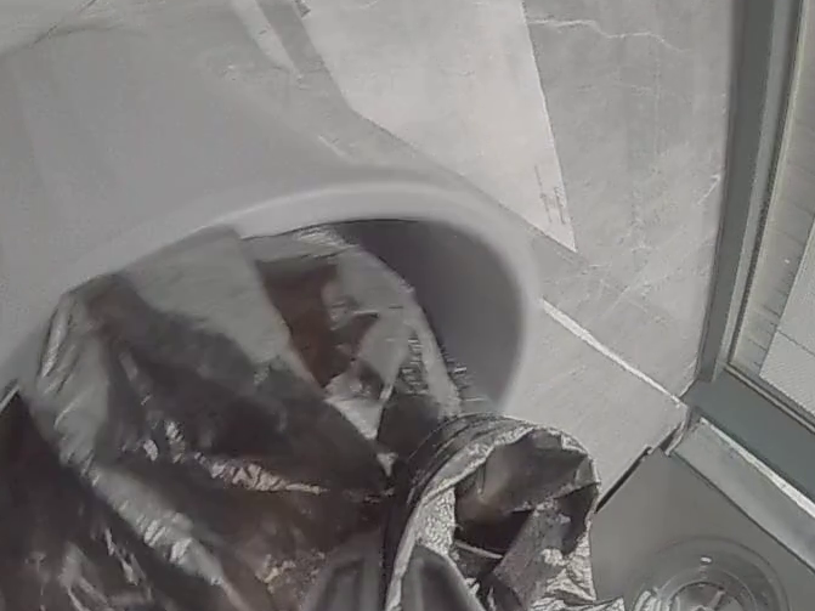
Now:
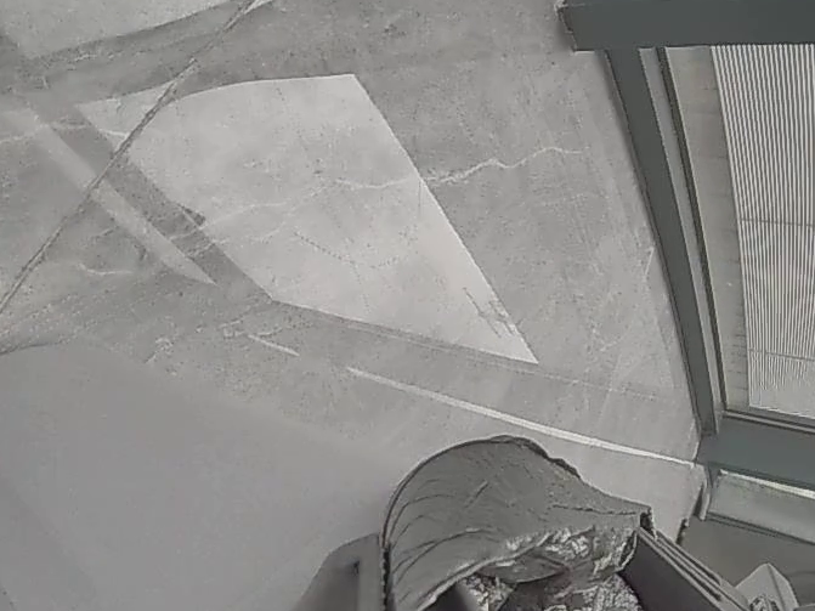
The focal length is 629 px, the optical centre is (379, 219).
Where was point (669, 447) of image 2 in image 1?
[660, 374]
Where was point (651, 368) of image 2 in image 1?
[676, 291]
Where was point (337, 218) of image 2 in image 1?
[424, 16]
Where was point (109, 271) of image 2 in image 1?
out of view
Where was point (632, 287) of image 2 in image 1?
[687, 205]
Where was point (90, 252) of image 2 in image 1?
out of view
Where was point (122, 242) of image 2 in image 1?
out of view
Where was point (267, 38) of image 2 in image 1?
out of view
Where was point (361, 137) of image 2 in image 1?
out of view
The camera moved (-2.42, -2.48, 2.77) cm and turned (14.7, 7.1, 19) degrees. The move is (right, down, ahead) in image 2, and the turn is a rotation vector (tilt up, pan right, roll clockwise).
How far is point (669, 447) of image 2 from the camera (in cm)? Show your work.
Match in image 1: (660, 374)
Lens distortion: too large to triangulate
Estimated depth ~ 131.3 cm
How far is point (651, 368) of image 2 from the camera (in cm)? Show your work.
Match in image 1: (676, 291)
Lens distortion: too large to triangulate
Estimated depth ~ 110.4 cm
